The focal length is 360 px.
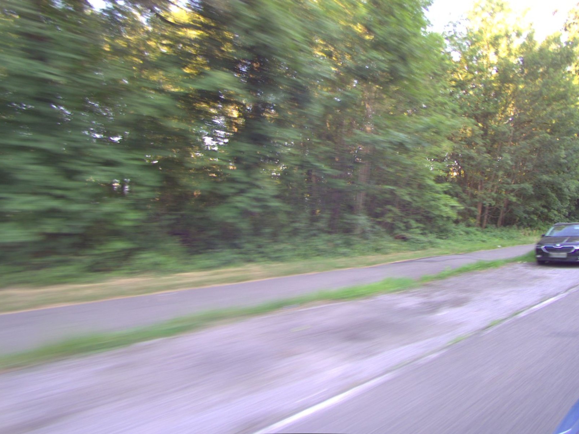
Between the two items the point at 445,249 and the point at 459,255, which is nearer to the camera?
the point at 459,255

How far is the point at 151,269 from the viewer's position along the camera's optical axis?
8.38 m

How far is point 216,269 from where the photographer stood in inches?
348

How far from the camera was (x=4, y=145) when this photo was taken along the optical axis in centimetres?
691

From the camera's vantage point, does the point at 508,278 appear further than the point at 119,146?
Yes

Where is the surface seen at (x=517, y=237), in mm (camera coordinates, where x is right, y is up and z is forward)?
(13948, -1212, 21319)

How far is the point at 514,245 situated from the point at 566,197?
54.3 ft

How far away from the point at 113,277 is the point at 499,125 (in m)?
22.5

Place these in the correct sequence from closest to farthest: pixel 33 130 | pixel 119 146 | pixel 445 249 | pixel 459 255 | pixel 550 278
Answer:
1. pixel 33 130
2. pixel 119 146
3. pixel 550 278
4. pixel 459 255
5. pixel 445 249

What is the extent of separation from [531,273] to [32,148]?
12.3 m

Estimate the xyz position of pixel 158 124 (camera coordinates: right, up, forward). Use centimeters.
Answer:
(-299, 205, 835)

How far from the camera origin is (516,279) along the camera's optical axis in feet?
29.8

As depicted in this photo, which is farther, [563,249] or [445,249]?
[445,249]

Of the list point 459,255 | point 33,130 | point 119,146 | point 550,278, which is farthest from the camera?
point 459,255

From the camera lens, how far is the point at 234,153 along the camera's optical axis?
9.68m

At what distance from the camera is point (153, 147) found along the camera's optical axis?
325 inches

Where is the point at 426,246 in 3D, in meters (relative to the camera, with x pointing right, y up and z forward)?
(5.83, -1.22, 15.05)

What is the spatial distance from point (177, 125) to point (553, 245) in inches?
480

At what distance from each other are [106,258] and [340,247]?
7.17 metres

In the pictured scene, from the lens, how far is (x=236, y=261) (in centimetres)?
977

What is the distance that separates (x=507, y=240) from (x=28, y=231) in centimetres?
2061

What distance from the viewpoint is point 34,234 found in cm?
678

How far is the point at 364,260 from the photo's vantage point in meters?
11.4
